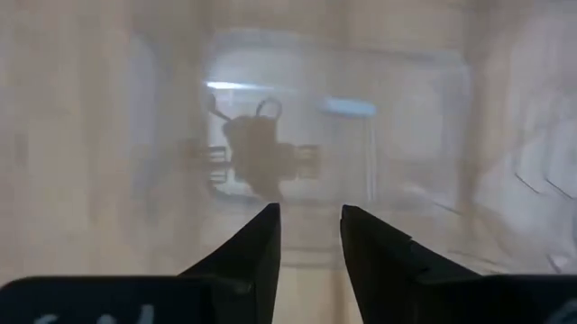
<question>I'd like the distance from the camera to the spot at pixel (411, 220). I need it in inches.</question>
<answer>11.5</answer>
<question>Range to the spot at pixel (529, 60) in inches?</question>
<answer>11.4</answer>
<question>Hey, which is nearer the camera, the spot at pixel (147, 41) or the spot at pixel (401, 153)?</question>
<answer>spot at pixel (147, 41)</answer>
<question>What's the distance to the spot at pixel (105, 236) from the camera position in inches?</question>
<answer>10.2</answer>
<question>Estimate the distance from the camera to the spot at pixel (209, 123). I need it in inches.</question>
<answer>10.2</answer>
